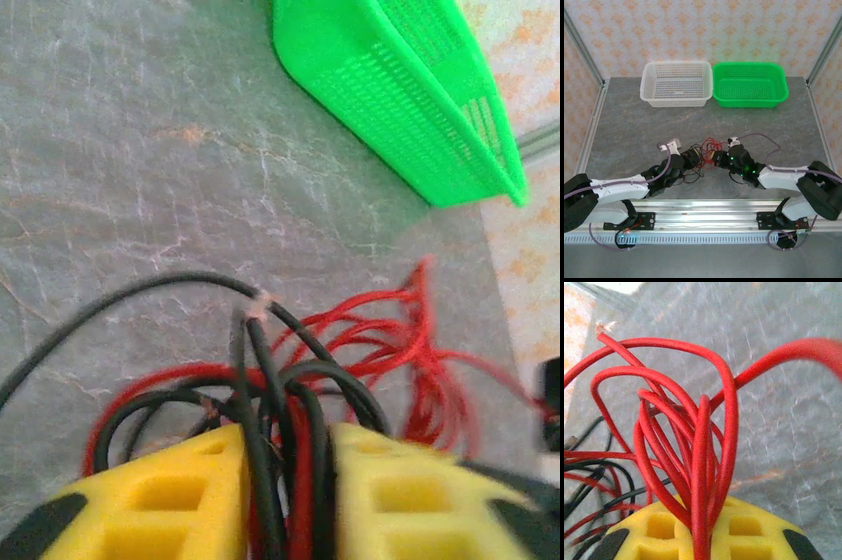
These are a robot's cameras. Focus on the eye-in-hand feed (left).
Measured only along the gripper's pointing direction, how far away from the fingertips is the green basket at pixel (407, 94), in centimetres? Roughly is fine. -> 33 cm
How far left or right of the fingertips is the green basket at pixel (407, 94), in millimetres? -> 92 mm right
